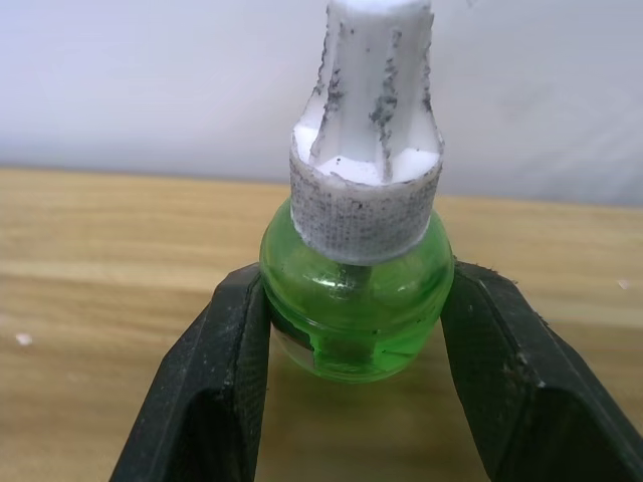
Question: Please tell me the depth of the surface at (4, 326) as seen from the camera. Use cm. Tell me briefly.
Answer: Close to 11.6 cm.

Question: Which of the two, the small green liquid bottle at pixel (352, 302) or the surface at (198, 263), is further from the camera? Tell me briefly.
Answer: The surface at (198, 263) lies farther out.

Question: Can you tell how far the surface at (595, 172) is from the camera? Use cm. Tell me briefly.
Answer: It's 16.7 cm away.

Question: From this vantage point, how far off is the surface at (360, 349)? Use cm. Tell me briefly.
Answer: Maybe 7.6 cm.

